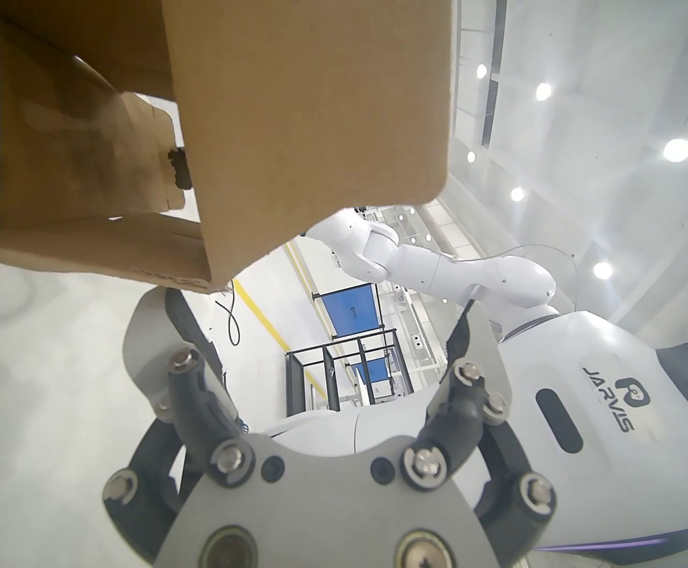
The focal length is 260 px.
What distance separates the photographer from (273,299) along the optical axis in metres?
2.593

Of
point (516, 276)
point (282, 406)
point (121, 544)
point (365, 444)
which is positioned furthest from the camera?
point (282, 406)

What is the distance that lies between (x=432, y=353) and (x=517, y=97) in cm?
423.8

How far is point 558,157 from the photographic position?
3164mm

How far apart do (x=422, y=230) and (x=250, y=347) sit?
481.8 centimetres

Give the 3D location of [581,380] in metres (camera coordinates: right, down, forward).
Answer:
(0.281, 0.101, 0.266)

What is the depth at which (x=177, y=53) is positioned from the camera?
0.051 meters

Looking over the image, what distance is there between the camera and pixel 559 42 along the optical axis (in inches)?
102.59

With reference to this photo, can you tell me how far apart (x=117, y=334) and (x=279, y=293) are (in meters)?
2.593

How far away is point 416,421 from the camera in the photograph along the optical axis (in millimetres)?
378

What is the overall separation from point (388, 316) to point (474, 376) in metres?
5.403

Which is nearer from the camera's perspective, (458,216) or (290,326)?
(290,326)

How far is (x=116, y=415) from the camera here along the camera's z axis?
0.241 m

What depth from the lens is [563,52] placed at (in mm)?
2623

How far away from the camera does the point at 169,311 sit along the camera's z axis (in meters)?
0.091

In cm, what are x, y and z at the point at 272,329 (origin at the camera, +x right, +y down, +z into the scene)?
(-52.1, 37.5, 237.8)

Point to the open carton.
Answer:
(313,107)

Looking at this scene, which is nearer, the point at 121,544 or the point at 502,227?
the point at 121,544
